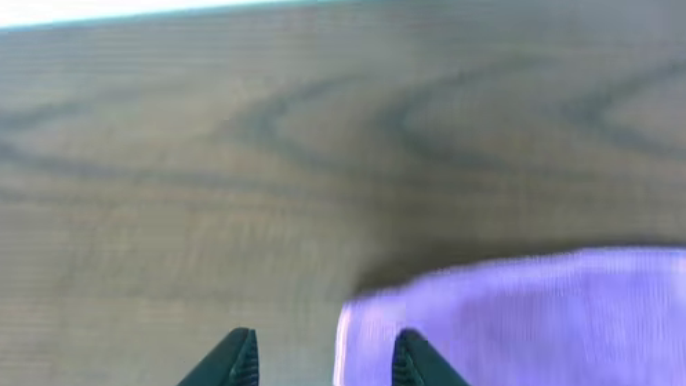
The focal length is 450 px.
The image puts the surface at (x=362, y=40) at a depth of 29.6cm.
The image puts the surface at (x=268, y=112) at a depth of 28.5cm.
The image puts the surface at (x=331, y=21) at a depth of 30.3cm.
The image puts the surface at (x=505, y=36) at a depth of 28.6cm.
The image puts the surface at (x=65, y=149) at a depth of 29.2cm.
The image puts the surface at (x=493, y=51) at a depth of 28.4cm.
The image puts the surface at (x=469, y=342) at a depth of 23.3cm.
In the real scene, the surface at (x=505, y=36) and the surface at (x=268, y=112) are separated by 15.7cm, point to point.
